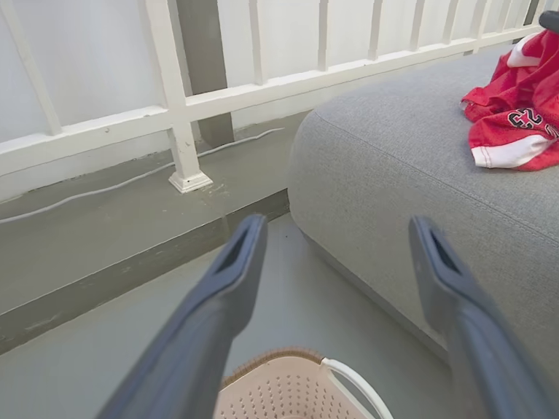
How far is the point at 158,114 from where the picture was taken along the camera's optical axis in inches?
26.86

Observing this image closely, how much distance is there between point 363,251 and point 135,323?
0.399m

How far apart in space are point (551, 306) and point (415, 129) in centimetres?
25.6

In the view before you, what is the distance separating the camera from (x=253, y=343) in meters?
0.584

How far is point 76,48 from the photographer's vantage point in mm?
767

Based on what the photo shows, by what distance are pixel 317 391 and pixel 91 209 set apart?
0.571 m

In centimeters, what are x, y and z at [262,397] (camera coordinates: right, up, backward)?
(-2.1, -23.0, -43.9)

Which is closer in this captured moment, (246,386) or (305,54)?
(246,386)

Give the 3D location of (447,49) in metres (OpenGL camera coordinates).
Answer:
(0.557, 0.536, -1.111)

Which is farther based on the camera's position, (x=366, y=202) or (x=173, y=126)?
(x=173, y=126)

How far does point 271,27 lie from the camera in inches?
37.85

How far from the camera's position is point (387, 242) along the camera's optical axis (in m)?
0.454

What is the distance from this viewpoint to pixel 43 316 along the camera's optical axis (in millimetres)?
596

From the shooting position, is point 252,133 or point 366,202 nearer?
point 366,202

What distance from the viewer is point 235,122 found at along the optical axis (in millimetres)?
1020

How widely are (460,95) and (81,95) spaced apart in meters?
0.768

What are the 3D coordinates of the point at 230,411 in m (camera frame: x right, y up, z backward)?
(-0.055, -0.231, -0.414)

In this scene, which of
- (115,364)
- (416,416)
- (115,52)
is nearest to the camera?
(416,416)

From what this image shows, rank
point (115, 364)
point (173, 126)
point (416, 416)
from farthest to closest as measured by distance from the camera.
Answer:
point (173, 126)
point (115, 364)
point (416, 416)

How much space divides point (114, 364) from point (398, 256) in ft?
1.489

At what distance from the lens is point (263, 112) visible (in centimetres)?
105.5

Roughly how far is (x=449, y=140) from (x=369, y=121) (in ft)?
0.370

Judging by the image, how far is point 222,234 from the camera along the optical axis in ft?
2.425
